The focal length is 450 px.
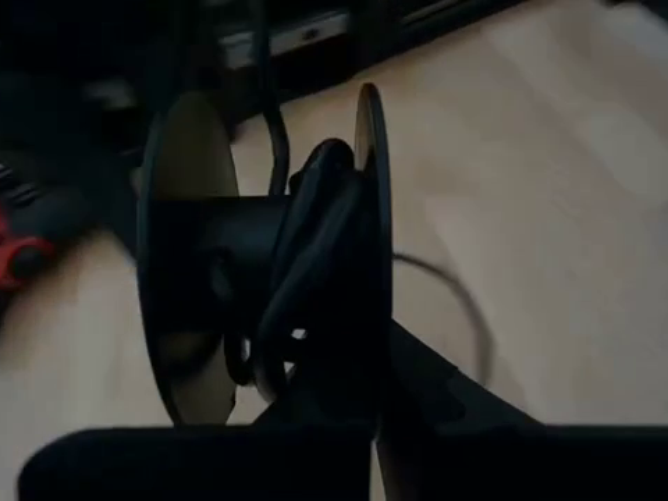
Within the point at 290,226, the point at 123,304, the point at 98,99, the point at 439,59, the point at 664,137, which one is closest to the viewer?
the point at 290,226

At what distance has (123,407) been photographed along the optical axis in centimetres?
32.8

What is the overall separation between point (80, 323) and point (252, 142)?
0.22 metres

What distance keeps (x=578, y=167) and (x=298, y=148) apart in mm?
231

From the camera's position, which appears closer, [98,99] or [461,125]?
[98,99]

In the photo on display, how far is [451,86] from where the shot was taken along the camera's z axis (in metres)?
0.41

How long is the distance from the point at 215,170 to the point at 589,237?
266 millimetres

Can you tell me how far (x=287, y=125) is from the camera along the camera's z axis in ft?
1.42

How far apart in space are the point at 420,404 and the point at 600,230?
29.2 cm

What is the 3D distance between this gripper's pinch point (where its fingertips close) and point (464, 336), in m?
0.20

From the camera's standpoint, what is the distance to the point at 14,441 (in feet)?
1.10

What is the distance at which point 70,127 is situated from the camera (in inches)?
5.58

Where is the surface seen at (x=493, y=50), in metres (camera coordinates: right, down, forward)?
(0.147, -0.184, 0.416)

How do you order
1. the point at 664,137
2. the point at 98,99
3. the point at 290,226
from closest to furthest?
the point at 290,226 < the point at 98,99 < the point at 664,137

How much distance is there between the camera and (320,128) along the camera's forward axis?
1.378 feet

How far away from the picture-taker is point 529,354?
274 millimetres

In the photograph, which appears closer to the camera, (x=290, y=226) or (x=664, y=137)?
(x=290, y=226)

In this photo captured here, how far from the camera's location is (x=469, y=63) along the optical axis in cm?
41.6

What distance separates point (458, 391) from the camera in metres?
0.07

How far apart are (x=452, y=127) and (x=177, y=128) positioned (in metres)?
0.31

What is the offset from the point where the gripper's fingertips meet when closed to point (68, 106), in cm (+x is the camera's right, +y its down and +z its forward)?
(-9.3, -6.6, 3.1)

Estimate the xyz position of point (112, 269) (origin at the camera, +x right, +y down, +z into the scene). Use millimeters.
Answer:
(-200, 17, 401)

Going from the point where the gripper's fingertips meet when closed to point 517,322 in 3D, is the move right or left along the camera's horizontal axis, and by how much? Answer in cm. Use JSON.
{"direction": "right", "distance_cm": 10.8}

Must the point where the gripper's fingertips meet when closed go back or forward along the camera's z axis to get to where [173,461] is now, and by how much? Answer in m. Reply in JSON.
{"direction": "back", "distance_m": 0.074}

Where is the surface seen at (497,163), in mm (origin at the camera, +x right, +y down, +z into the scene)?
(127, -68, 352)

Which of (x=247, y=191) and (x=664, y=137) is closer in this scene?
(x=664, y=137)

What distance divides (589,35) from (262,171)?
312 millimetres
